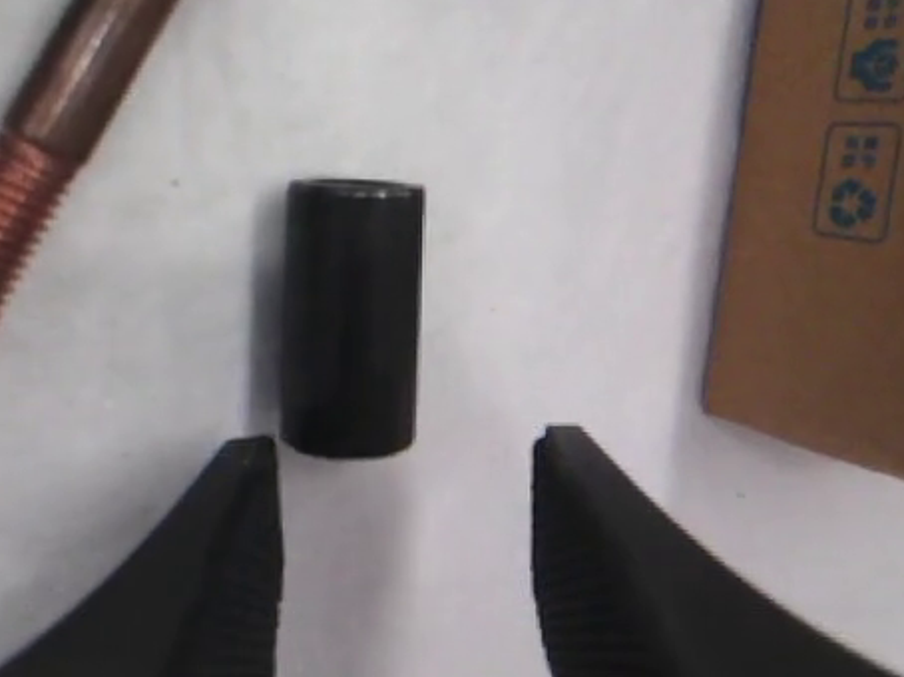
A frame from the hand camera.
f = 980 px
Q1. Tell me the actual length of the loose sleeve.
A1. Approximately 3.5 centimeters.

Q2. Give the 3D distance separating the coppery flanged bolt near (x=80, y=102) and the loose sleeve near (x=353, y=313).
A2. Approximately 4.0 centimeters.

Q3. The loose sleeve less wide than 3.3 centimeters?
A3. Yes.

